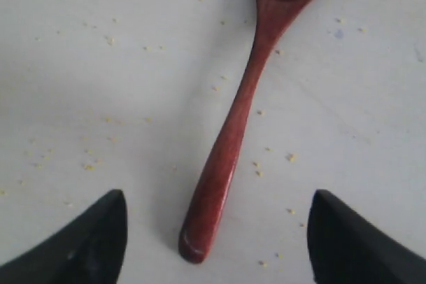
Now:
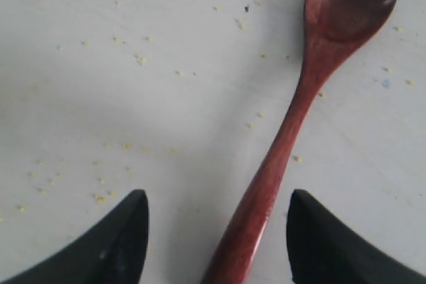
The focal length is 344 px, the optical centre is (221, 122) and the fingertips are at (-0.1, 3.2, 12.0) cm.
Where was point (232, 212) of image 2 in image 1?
[202, 166]
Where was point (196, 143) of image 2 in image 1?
[167, 110]
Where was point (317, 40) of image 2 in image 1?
[269, 2]
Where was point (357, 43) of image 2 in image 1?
out of view
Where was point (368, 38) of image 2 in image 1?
out of view
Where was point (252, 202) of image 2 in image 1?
[218, 155]
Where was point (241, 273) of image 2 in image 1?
[214, 215]
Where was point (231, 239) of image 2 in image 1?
[203, 187]
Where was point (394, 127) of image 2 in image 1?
[349, 73]
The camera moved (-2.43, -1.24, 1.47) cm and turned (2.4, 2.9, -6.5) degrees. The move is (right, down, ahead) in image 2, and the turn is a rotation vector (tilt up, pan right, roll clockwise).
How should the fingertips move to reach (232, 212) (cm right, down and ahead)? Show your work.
In image 1: (202, 166)
Lens distortion: small
With the camera's turn undone = (202, 166) rotated by (-2.4, -2.9, 6.5) degrees = (179, 177)
Disparity in x = 179 - 232 = -53 px
Pixels from centre = 179 - 221 = -42 px
Depth = (focal length × move right - pixels from centre × move ahead) / disparity = (344 × (-2.43) - (-42) × 1.47) / (-53) = (-835.92 - (-61.74)) / (-53) = -774.18 / (-53) = 14.6 cm
Right of the camera = (x - centre x) × depth / focal length = (232 - 221) × 14.6 / 344 = 0.5 cm
Down from the camera = (y - centre y) × depth / focal length = (212 - 122) × 14.6 / 344 = 3.8 cm
Offset = (right, down, depth) - fingertips = (0.5, 3.8, 14.6) - (-0.1, 3.2, 12.0) = (0.6, 0.6, 2.6) cm
Between the fingers? no
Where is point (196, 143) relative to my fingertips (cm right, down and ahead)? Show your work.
In image 1: (167, 110)
Lens distortion: small
With the camera's turn undone = (167, 110) rotated by (-2.4, -2.9, 6.5) degrees = (150, 117)
Disparity in x = 150 - 196 = -46 px
Pixels from centre = 150 - 221 = -71 px
Depth = (focal length × move right - pixels from centre × move ahead) / disparity = (344 × (-2.43) - (-71) × 1.47) / (-46) = (-835.92 - (-104.37)) / (-46) = -731.55 / (-46) = 15.9 cm
Right of the camera = (x - centre x) × depth / focal length = (196 - 221) × 15.9 / 344 = -1.2 cm
Down from the camera = (y - centre y) × depth / focal length = (143 - 122) × 15.9 / 344 = 1.0 cm
Offset = (right, down, depth) - fingertips = (-1.2, 1.0, 15.9) - (-0.1, 3.2, 12.0) = (-1.1, -2.2, 3.9) cm
Between the fingers? no
